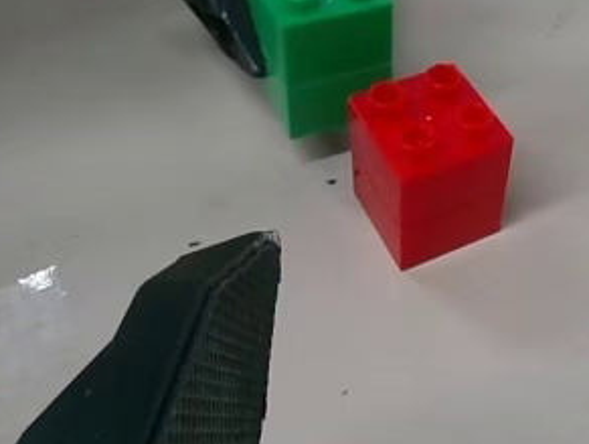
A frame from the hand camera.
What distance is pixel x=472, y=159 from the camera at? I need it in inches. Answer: 7.4 inches
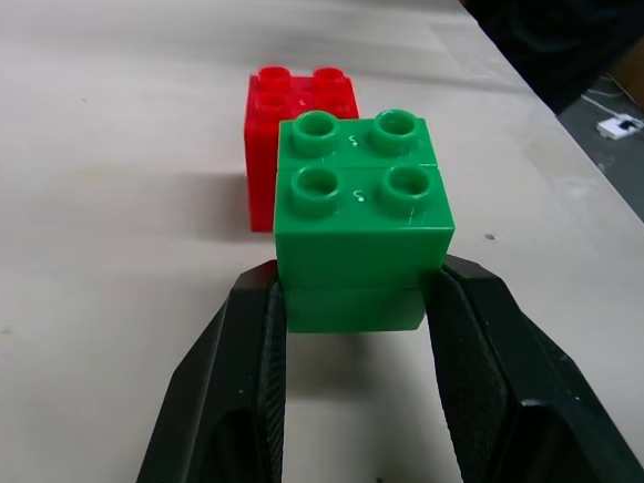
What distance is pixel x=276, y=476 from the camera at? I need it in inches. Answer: 3.0 inches
